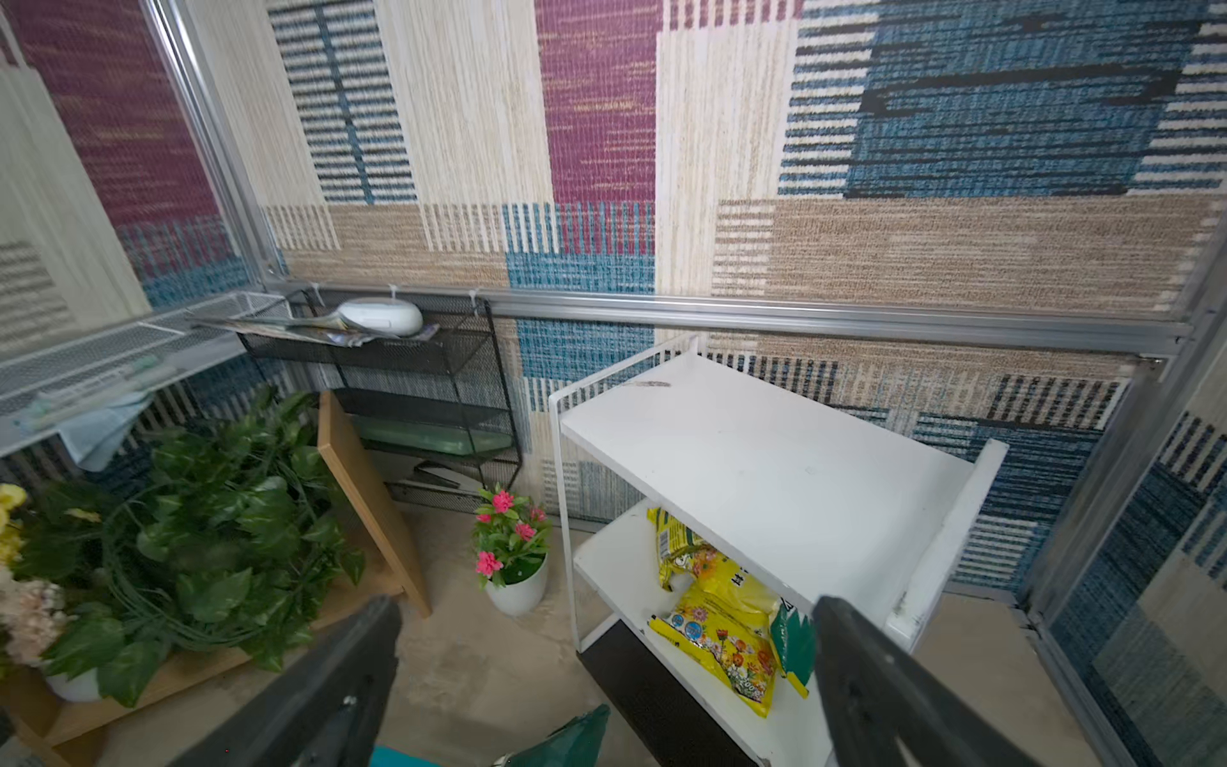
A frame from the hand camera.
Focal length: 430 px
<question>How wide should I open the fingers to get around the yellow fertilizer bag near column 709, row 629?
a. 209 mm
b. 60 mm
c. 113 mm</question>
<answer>b</answer>
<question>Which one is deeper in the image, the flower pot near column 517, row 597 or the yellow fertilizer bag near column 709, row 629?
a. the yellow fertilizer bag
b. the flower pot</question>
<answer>b</answer>
